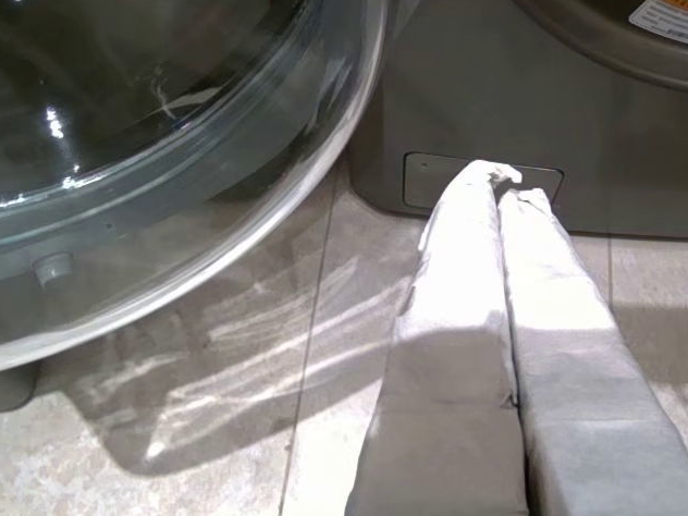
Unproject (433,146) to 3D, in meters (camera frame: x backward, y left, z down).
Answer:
(-0.687, -0.088, -0.110)

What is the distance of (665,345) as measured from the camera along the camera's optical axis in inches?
29.66

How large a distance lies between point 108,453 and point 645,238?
629 millimetres

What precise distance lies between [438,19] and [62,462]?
21.84 inches

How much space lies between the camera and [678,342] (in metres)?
0.754

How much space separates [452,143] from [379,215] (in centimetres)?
18.6

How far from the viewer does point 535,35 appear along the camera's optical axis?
52.9 centimetres

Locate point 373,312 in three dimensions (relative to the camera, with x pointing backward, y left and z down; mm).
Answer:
(-788, -34, 59)

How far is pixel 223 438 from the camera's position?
73.9 cm

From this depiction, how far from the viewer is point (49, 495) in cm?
72.5

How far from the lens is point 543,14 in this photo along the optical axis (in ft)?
1.685

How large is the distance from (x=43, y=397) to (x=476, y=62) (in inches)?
21.54

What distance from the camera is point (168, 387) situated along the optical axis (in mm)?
765

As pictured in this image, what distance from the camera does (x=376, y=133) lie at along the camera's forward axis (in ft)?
2.261

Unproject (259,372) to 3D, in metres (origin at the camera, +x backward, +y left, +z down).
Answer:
(-0.766, 0.086, 0.119)

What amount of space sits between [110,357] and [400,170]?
36.2cm

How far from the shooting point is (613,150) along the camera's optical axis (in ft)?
2.114

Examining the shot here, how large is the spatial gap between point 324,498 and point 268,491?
0.056 meters
